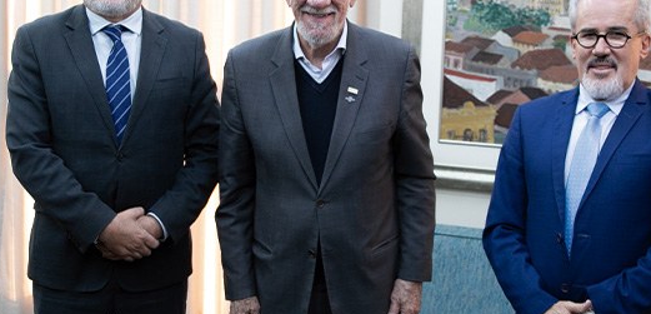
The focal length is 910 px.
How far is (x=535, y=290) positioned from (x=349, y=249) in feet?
1.45

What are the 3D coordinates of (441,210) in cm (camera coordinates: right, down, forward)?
(45, 21, 350)

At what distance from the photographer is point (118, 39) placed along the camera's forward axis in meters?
2.52

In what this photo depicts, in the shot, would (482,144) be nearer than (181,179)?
No

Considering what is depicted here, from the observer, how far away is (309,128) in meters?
2.15

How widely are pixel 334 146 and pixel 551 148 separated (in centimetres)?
51

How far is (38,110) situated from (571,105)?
141cm

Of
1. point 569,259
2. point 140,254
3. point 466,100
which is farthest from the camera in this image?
point 466,100

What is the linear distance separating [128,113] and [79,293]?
51cm

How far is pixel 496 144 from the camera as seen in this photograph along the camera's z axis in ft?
11.1

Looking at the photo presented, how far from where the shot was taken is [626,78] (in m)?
2.07

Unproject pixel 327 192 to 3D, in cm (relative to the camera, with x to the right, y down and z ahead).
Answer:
(1, 8, 212)

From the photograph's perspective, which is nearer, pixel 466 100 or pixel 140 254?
pixel 140 254

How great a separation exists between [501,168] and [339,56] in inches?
19.1

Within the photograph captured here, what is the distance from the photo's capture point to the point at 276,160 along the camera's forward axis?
7.02 ft

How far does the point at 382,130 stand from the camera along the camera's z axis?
2.13 meters

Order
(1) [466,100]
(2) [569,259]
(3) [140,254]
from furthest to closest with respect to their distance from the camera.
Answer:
1. (1) [466,100]
2. (3) [140,254]
3. (2) [569,259]

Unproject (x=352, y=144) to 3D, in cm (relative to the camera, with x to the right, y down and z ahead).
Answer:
(6, -3, 211)

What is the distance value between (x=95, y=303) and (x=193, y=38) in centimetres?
79

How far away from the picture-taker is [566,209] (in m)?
2.09

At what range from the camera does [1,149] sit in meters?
4.07

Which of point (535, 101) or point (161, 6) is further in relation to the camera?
point (161, 6)

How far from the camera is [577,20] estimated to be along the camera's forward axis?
6.80 feet
